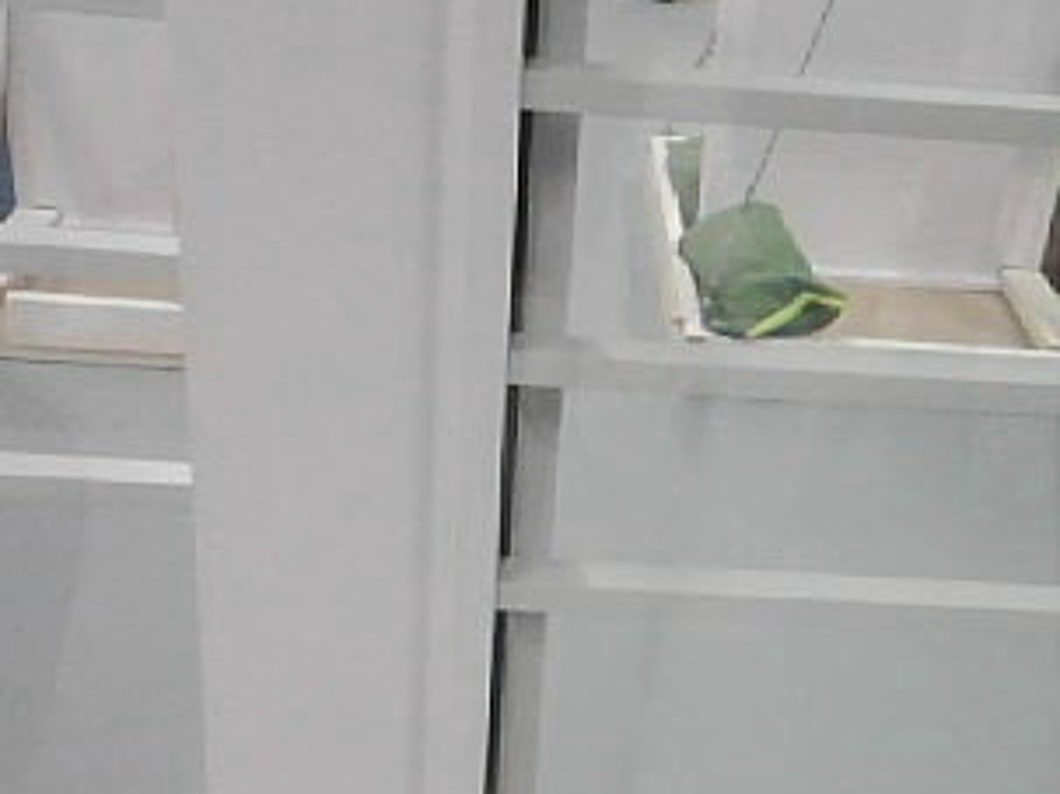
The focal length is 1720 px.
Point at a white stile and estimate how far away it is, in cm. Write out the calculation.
Position in the image: (341, 403)
Edge pixels: (190, 456), (498, 456)
Span in pixels = 498 - 190 = 308 px
Actual span ~ 7.4 cm
Depth = focal length * actual span / span in pixels = 1720 * 7.4 / 308 = 41.3 cm
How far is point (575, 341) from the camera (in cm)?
43.7
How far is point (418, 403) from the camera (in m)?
0.413
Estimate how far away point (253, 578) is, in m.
0.434
